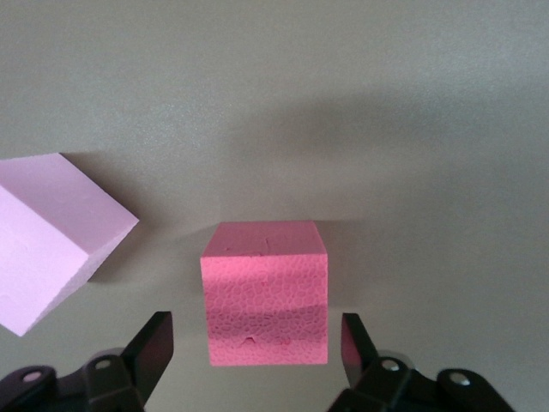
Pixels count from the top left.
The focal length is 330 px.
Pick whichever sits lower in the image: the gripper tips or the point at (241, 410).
the point at (241, 410)
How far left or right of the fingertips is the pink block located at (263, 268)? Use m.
right by 0.004 metres
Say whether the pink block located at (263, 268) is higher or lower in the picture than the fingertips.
higher
